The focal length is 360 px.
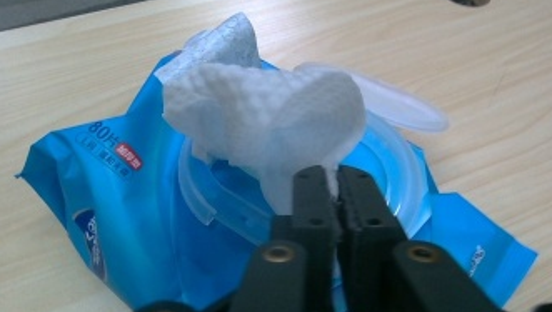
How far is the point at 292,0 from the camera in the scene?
314mm

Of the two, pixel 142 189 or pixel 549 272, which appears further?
pixel 549 272

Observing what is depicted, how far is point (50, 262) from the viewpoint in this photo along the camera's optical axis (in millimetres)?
186

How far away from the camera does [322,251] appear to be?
2.97 inches

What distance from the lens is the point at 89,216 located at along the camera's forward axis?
5.82 inches

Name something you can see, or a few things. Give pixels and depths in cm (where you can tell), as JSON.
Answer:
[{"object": "blue wet-wipe pack", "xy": [120, 216], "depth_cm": 14.1}, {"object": "white wet wipe", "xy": [264, 115]}, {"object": "clear flip lid", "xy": [396, 105]}]

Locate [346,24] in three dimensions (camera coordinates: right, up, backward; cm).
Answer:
(5.8, 10.8, -29.9)

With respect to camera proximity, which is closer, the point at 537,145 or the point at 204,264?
the point at 204,264

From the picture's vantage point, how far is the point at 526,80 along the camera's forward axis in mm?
270

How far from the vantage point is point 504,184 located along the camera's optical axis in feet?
0.714

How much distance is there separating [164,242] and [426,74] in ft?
0.733

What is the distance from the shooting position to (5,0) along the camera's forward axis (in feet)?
4.422

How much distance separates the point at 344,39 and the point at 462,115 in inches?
4.24

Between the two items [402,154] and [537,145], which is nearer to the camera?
[402,154]

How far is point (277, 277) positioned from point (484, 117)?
0.240m

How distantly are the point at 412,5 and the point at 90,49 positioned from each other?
26.4cm

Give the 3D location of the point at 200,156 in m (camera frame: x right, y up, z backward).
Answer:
(-0.029, 0.000, -0.143)

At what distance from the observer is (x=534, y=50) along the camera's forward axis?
29.0cm
